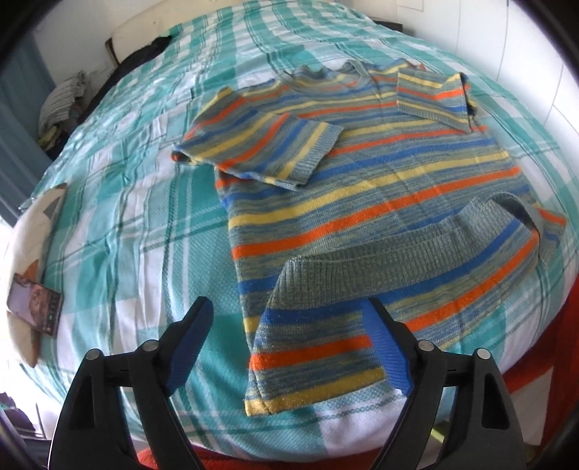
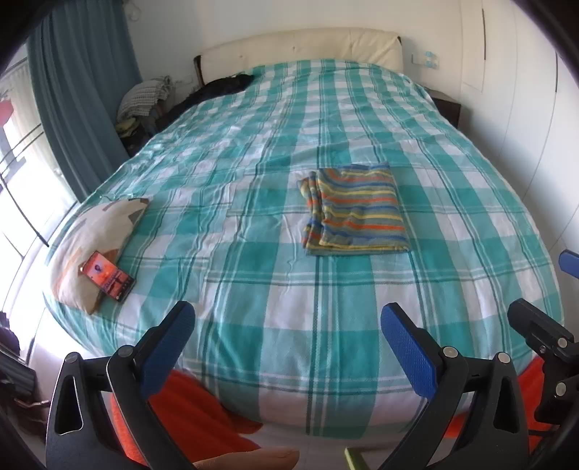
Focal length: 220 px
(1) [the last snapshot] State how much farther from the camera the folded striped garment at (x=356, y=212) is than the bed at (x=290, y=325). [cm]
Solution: 10.4 cm
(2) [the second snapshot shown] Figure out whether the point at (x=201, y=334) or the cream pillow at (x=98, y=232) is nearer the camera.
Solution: the point at (x=201, y=334)
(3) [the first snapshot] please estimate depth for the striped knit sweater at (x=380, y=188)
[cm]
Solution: 17.3 cm
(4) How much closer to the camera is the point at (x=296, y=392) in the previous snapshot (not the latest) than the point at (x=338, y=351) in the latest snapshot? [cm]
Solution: 17.5 cm
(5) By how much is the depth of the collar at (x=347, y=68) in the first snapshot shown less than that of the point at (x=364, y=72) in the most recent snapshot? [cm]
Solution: 81.2 cm
